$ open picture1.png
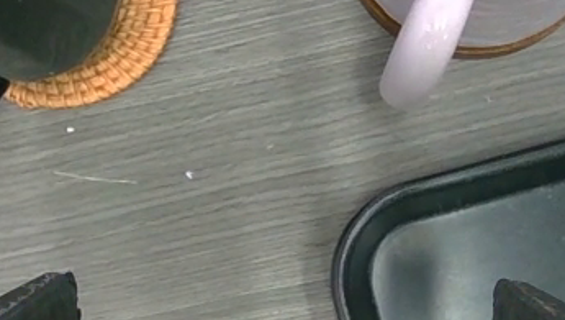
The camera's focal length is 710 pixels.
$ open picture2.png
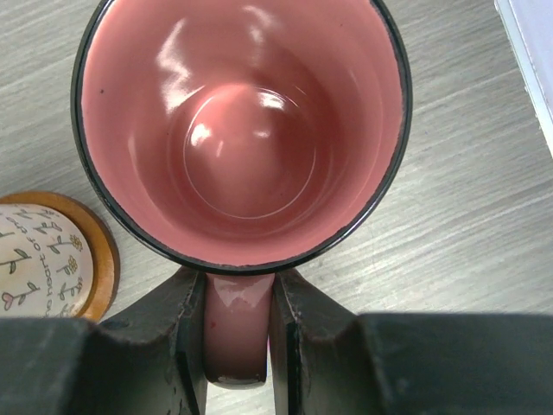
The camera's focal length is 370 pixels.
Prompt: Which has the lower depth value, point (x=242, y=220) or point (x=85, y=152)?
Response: It's point (x=85, y=152).

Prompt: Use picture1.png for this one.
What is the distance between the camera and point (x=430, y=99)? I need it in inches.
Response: 11.7 inches.

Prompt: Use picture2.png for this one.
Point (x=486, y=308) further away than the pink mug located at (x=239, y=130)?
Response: yep

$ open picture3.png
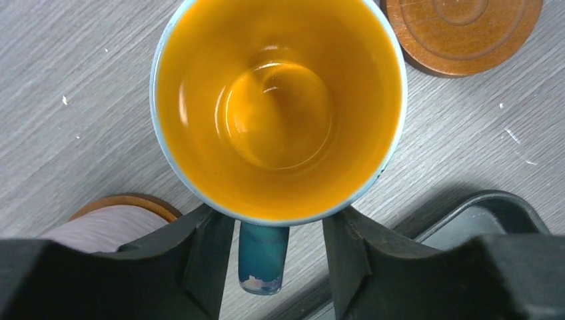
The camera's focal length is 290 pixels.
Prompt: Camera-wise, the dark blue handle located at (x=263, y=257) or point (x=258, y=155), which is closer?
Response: That's the dark blue handle located at (x=263, y=257).

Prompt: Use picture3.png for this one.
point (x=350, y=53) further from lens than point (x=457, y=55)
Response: nope

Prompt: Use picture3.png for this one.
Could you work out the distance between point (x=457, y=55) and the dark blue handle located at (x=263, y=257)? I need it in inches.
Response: Approximately 7.7 inches.

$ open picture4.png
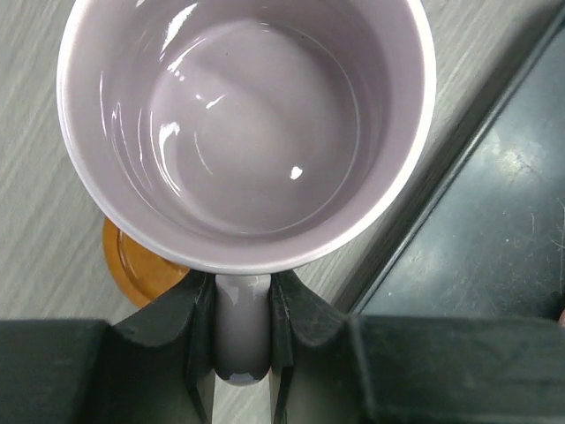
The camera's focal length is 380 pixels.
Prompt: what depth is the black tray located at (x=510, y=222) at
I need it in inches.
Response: Maybe 9.9 inches.

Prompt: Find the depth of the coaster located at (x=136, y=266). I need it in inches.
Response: The depth is 9.3 inches.

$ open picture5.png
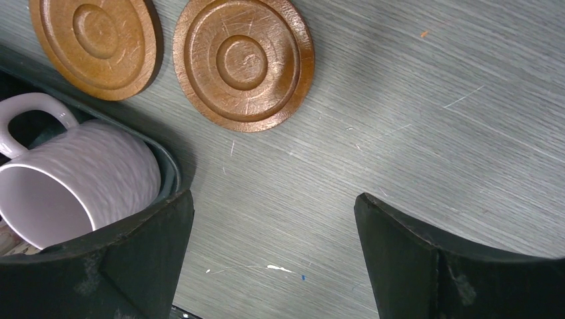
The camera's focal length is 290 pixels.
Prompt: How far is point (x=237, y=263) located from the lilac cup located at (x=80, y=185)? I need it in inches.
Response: Just about 7.2 inches.

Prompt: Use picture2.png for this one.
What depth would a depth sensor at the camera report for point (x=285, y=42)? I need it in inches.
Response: Depth: 4.7 inches.

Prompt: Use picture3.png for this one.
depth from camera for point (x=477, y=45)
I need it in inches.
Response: Its depth is about 7.9 inches.

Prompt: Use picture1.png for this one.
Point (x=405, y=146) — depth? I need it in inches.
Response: The depth is 11.6 inches.

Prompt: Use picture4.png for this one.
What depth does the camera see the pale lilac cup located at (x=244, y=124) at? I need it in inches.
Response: 4.9 inches, roughly.

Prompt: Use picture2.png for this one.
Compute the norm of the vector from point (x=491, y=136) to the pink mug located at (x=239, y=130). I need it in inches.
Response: It comes to 8.2 inches.

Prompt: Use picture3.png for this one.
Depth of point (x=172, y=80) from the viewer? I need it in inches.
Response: About 3.8 inches from the camera.

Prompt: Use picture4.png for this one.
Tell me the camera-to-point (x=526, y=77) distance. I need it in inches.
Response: It's roughly 9.5 inches from the lens.

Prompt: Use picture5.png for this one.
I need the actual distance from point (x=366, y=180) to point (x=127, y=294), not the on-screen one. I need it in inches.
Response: Estimated: 8.1 inches.

